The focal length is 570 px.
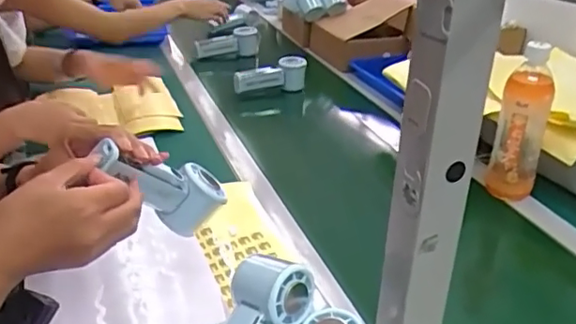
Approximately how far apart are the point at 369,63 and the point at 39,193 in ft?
3.398

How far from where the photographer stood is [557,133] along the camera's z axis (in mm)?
796

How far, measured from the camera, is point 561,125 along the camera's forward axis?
2.597 feet

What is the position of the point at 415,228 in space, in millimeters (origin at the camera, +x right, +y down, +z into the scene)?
(89, 46, 403)

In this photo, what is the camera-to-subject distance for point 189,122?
3.464 ft

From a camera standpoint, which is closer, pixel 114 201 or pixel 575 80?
pixel 114 201

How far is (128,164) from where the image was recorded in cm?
52.0

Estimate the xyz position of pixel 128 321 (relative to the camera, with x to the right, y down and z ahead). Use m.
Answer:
(-0.163, 0.164, 0.590)

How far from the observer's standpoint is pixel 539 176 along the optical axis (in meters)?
0.837

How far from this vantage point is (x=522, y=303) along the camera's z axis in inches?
39.56

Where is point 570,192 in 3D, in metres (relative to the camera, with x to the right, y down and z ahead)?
(0.406, 0.044, 0.825)

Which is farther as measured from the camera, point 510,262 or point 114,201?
point 510,262

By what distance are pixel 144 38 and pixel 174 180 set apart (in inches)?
43.91

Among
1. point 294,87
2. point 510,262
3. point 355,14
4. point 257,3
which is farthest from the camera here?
point 257,3

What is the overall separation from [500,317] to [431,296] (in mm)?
684

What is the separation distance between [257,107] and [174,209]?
2.322 feet

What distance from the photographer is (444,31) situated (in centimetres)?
33.2

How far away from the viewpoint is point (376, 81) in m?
1.328

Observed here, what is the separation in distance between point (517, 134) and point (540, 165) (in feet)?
0.218

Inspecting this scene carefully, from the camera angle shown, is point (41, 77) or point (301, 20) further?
point (301, 20)

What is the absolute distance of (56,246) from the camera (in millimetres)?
436

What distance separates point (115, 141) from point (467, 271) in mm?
731

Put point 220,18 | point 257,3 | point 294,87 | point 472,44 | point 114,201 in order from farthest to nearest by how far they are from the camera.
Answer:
point 257,3
point 220,18
point 294,87
point 114,201
point 472,44
